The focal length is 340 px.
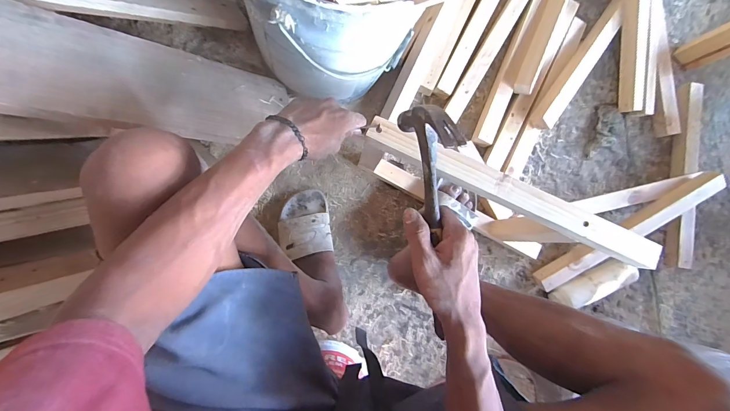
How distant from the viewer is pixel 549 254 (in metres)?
0.79

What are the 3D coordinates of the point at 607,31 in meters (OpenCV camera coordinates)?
(0.533, -0.384, 0.758)

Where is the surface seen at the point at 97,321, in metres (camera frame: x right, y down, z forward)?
(-0.193, 0.084, 0.249)

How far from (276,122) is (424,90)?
462 millimetres

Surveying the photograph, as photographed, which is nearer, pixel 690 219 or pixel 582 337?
pixel 582 337

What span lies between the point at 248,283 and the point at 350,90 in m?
0.41

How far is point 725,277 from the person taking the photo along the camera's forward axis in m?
0.85

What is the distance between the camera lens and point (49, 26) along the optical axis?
0.44 m

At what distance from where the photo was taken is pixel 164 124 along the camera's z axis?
1.654ft

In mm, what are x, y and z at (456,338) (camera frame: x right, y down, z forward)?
(91, 132, 342)

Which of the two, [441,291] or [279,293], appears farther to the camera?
[279,293]

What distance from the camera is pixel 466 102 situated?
28.94 inches

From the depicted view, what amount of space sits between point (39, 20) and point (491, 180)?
62.5 cm

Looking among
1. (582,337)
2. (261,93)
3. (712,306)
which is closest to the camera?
(582,337)

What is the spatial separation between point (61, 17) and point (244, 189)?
1.267 feet

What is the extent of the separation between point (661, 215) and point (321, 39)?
0.81 m

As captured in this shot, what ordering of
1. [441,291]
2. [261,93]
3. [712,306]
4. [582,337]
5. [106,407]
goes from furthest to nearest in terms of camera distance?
1. [712,306]
2. [261,93]
3. [582,337]
4. [441,291]
5. [106,407]

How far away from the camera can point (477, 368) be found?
335 mm

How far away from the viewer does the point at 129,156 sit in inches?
12.69

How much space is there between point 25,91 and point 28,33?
8.0 centimetres

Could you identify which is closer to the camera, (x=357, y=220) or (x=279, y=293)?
(x=279, y=293)

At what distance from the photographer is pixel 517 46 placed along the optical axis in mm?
758

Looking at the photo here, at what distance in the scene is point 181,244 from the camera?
298 millimetres
